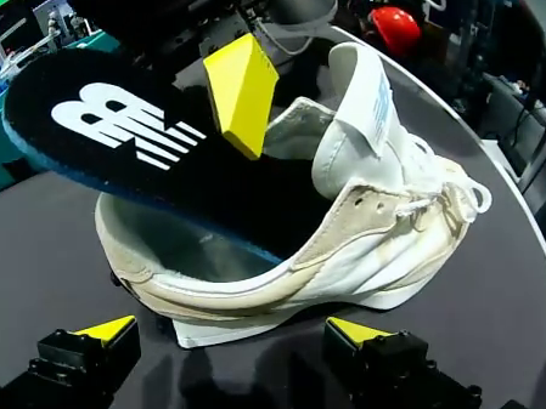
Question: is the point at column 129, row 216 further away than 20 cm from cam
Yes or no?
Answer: No

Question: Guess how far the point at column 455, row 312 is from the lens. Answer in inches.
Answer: 6.6 in

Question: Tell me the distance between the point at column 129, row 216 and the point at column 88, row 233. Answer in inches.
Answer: 7.3 in

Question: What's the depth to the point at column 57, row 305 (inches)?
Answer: 6.7 in

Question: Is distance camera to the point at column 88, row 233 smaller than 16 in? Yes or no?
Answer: Yes

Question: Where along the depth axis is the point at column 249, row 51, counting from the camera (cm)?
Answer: 8.0 cm

